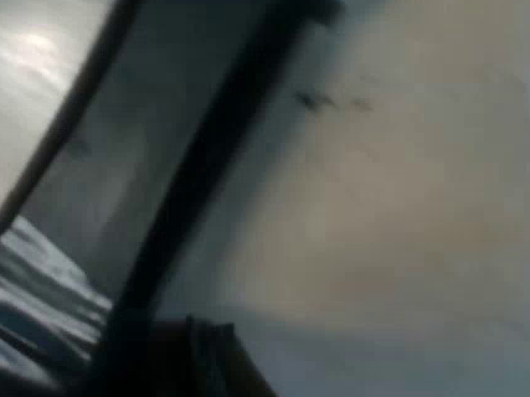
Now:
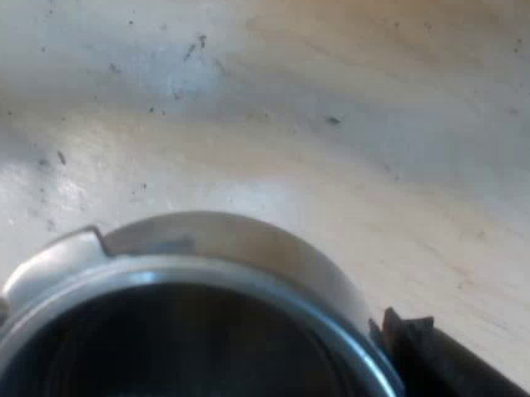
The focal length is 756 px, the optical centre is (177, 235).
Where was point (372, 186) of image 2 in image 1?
out of view
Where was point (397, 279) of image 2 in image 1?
out of view
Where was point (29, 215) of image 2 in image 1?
out of view
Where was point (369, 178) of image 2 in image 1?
out of view
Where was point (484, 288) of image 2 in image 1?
out of view
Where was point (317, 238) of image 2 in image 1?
out of view
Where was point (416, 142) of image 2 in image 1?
out of view
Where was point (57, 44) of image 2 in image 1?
out of view
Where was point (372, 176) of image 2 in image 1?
out of view
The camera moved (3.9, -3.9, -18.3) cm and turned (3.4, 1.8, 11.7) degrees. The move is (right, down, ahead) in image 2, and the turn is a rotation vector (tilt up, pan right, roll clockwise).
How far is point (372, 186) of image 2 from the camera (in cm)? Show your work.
Same point in image 1: out of view, so can't triangulate
Estimated depth ≈ 26.5 cm
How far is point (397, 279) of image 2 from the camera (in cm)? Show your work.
Same point in image 1: out of view, so can't triangulate
Estimated depth ≈ 27.2 cm
